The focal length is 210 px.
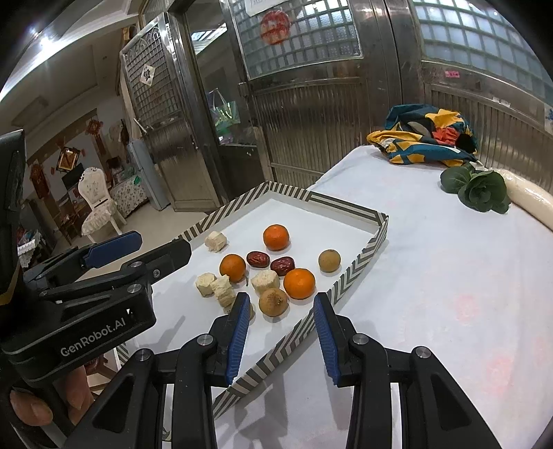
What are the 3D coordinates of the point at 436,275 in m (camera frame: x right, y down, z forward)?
(0.184, 0.035, 0.197)

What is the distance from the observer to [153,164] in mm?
2151

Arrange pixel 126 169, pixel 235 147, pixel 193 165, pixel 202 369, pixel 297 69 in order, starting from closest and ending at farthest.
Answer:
pixel 202 369, pixel 297 69, pixel 235 147, pixel 193 165, pixel 126 169

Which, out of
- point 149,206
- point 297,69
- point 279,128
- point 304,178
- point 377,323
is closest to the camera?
point 377,323

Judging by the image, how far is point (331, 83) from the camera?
0.605 m

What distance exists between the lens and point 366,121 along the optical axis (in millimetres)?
619

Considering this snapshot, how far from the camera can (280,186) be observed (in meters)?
0.357

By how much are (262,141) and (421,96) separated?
0.879 m

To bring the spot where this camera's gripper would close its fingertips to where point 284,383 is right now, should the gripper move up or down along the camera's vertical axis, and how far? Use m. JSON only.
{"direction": "down", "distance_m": 0.081}

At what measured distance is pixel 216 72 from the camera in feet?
3.887

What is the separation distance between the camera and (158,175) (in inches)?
85.22

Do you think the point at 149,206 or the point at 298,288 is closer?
the point at 298,288

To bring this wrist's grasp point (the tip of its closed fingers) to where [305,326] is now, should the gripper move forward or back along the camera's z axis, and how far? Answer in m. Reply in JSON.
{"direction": "forward", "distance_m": 0.038}

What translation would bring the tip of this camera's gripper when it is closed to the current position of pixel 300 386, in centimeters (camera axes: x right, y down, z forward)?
(1.8, 8.1, 2.1)

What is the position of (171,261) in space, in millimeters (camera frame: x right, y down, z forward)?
(-65, 10, 119)

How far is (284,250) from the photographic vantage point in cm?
27.9

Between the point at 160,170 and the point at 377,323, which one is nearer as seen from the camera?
the point at 377,323

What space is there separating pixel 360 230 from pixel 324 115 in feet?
2.235

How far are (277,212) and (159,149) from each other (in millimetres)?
2172

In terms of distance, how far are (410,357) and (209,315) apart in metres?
0.207

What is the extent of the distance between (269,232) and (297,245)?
0.042 meters

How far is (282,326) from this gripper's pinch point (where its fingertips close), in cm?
8.1

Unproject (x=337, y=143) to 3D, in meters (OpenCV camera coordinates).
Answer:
(0.245, -0.419, 0.778)

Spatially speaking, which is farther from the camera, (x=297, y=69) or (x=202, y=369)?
(x=297, y=69)

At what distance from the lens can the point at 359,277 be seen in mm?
224

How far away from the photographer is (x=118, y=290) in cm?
7.1

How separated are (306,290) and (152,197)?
279.9 cm
